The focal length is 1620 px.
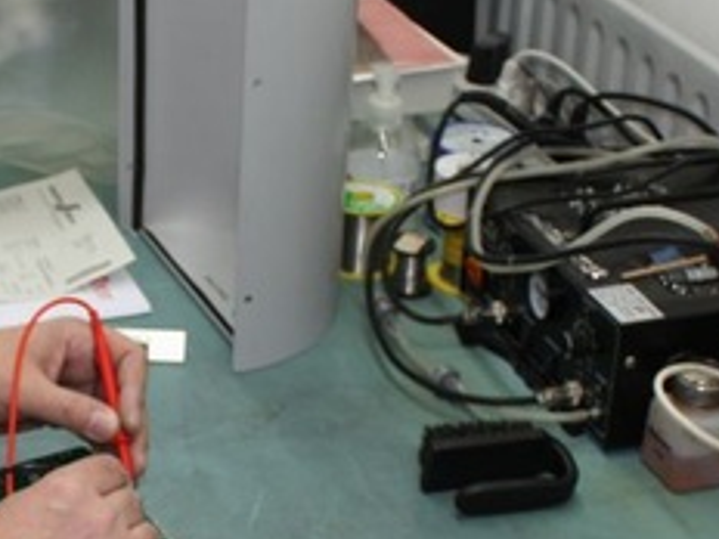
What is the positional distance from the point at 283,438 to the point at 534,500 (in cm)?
18

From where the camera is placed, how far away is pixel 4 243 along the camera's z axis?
140cm

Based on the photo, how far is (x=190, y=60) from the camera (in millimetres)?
1329

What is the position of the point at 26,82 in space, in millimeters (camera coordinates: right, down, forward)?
(-311, -177, 1499)

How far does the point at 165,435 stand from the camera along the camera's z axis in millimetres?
1178

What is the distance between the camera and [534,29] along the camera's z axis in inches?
70.3

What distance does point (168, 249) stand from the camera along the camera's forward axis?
1.42 metres

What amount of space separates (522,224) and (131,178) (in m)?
0.37

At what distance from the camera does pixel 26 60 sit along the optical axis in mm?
1489

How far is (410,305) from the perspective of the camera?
53.3 inches

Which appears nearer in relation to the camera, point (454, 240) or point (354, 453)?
point (354, 453)

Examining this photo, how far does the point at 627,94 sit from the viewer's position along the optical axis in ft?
5.04

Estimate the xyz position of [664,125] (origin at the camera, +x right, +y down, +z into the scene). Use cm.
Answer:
(27, -13, 155)

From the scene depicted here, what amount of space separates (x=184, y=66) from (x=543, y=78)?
1.43 ft

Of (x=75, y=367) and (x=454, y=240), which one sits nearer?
(x=75, y=367)

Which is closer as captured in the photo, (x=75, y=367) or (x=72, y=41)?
(x=75, y=367)

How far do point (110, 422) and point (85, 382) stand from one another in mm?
104

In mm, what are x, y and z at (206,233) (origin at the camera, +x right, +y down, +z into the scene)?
(-126, -29, 1332)

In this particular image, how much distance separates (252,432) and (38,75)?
1.60 feet

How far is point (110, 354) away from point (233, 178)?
0.20m

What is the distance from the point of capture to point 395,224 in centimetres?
136
